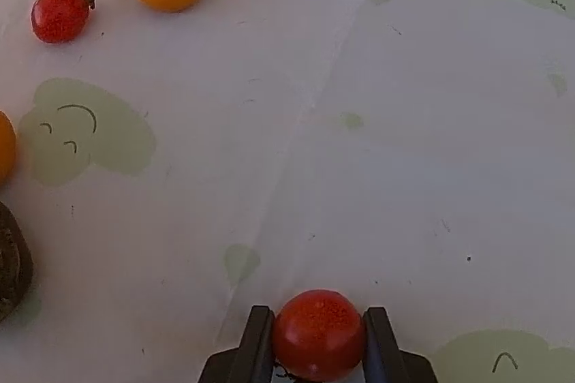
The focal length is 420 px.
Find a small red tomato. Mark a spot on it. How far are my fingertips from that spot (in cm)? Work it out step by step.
Where the fingertips would meet: at (321, 324), depth ≈ 12.9 cm
Small red tomato: at (319, 334), depth ≈ 10.4 cm
Forward = object depth - fingertip depth = 10.4 - 12.9 = -2.5 cm
Right of the fingertips ≈ -0.1 cm
Down from the fingertips ≈ -0.4 cm
Distance = √(forward² + right² + down²) = √((-2.5)² + (-0.1)² + (-0.4)²) = 2.5 cm
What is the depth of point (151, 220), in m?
0.129
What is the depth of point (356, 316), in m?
0.112
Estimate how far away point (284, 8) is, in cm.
16.4
